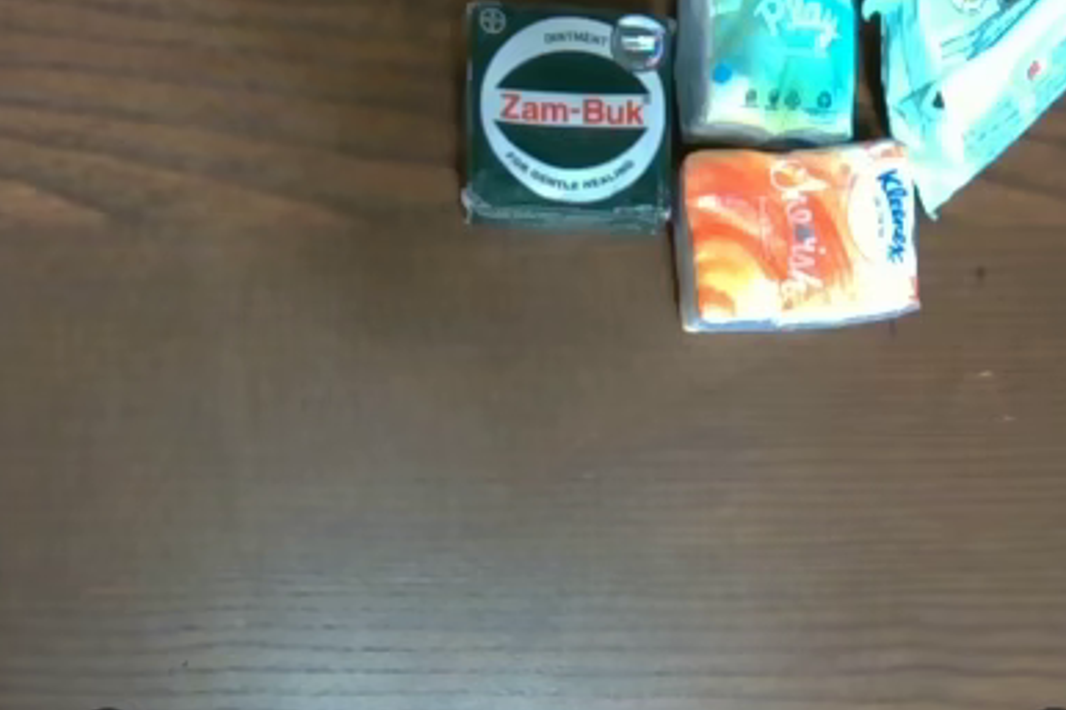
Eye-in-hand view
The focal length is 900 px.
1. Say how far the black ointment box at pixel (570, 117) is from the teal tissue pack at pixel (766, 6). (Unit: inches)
2.7
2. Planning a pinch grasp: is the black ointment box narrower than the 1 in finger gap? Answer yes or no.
no
